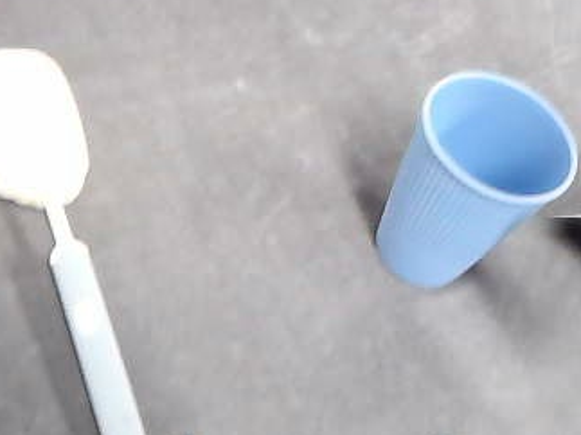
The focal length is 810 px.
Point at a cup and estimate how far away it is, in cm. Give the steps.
Location: (488, 157)
Edges: (446, 282), (519, 83)
Apparent size = sqrt((519 - 446)^2 + (282 - 83)^2) = 212 px
True size: about 11.5 cm
Depth = focal length * true size / apparent size = 810 * 11.5 / 212 = 43.9 cm
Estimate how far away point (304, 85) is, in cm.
55.0
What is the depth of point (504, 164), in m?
0.453
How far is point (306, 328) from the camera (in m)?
0.454
